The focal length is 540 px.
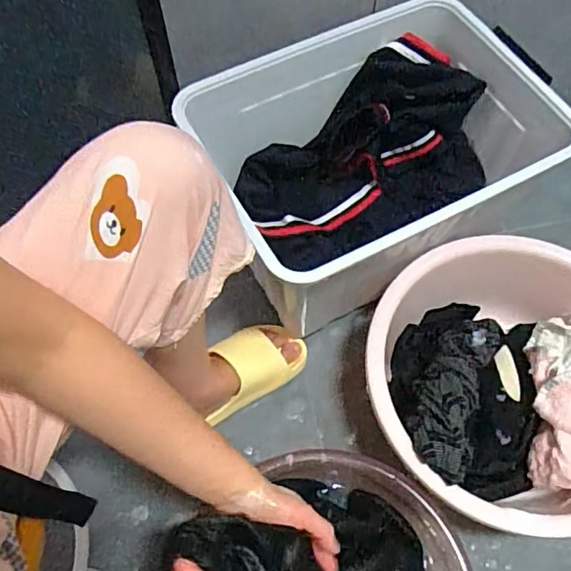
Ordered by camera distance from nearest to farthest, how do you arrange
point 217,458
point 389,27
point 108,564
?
point 217,458 → point 108,564 → point 389,27

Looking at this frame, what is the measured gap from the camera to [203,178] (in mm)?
444

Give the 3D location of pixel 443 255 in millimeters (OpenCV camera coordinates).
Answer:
(220, -41, 756)

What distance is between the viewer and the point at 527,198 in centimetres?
90.6

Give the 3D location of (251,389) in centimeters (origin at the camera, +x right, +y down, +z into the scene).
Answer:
(-4.9, 15.3, 78.1)

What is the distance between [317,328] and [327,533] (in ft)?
1.253

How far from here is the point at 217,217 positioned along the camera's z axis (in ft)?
1.594

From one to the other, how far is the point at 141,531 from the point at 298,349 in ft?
1.093

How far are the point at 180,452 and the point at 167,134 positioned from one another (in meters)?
0.264

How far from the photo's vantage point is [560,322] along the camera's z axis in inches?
29.40

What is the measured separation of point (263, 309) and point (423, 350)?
24.9 centimetres

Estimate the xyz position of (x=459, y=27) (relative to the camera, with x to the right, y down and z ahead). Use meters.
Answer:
(0.233, -0.345, 0.743)

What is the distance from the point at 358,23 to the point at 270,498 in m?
0.626

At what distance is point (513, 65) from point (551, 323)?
351mm

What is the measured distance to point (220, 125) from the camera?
0.753m

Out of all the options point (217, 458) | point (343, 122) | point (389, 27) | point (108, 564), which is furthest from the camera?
point (343, 122)

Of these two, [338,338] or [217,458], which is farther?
[338,338]

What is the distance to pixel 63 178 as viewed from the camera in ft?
1.392

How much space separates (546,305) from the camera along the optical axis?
2.559 ft

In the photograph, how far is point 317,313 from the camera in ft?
2.704

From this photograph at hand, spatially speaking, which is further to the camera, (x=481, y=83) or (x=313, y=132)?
(x=313, y=132)

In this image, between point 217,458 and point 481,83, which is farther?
point 481,83

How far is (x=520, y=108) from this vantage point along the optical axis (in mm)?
750
